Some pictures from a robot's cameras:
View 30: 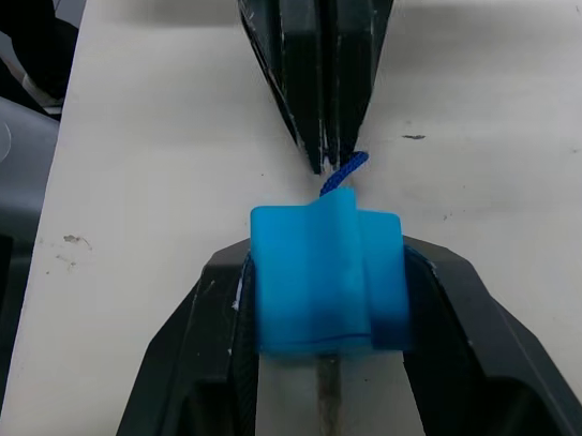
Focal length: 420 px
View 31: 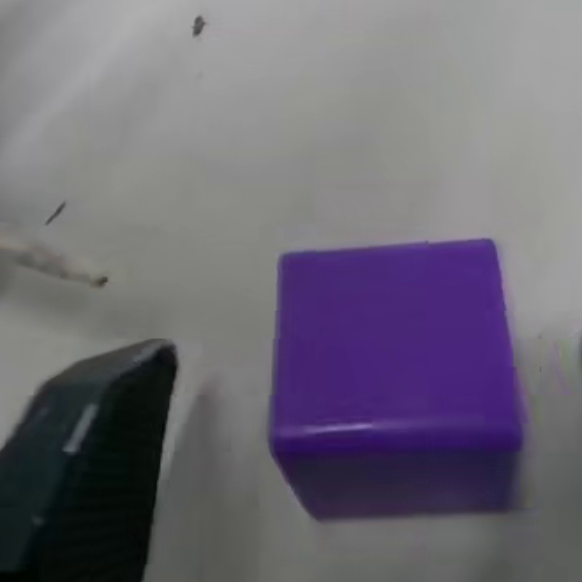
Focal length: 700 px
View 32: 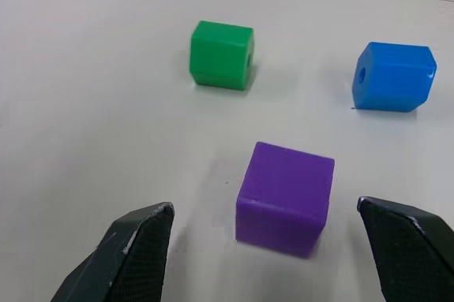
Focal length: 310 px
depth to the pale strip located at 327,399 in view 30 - 9.0 cm
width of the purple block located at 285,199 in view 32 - 2.8 cm
